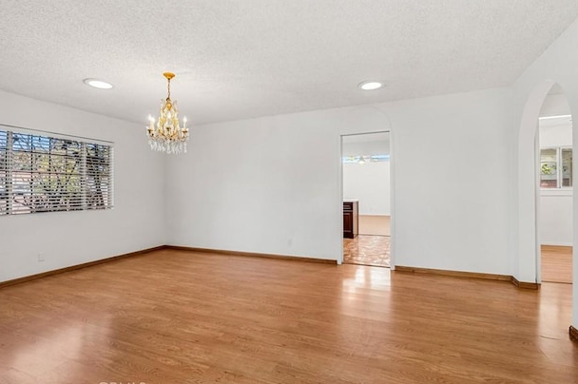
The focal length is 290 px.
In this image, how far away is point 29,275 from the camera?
400 cm

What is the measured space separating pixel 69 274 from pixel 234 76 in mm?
3750

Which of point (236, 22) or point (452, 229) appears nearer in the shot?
point (236, 22)

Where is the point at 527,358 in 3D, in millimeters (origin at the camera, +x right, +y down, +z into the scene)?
(1650, 1156, 2037)

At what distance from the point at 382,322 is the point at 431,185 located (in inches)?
93.0

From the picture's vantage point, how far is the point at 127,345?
2246 millimetres

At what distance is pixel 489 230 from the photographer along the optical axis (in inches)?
155

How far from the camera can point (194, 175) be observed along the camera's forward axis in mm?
5947

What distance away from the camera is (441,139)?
13.6ft

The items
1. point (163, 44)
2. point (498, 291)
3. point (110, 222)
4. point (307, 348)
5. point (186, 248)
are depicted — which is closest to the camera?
point (307, 348)

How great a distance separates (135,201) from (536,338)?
592 centimetres

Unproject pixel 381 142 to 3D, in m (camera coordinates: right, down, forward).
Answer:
(2.79, -1.51, 8.87)

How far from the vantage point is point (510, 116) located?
3.76m

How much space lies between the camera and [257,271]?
4.38 meters

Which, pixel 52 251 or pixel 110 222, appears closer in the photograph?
pixel 52 251

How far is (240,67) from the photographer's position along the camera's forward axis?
124 inches

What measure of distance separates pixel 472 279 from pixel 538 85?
2.41 m

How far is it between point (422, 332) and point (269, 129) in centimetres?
393

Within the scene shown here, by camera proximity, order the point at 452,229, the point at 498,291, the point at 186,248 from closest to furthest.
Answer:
1. the point at 498,291
2. the point at 452,229
3. the point at 186,248

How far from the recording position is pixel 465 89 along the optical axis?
12.9 ft

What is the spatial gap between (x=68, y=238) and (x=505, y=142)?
6395mm

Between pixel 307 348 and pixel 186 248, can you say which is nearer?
pixel 307 348

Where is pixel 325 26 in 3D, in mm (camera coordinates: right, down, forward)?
(292, -1328, 2358)
